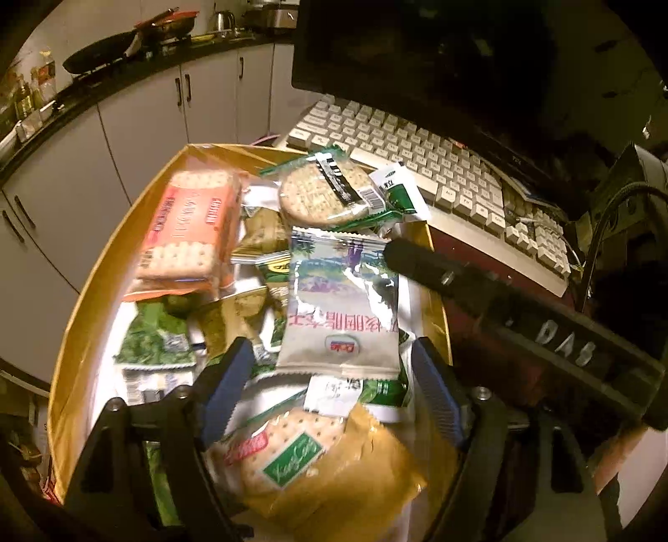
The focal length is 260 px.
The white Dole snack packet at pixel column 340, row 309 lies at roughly 5.2 in from the camera.
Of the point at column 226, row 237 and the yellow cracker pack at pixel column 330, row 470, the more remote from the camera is the point at column 226, row 237.
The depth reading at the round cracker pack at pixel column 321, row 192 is 6.9 in.
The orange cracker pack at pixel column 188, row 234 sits 5.5 in from the camera.
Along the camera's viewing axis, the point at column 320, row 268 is 5.6 in out.
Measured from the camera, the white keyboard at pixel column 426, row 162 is 10.6 in away.
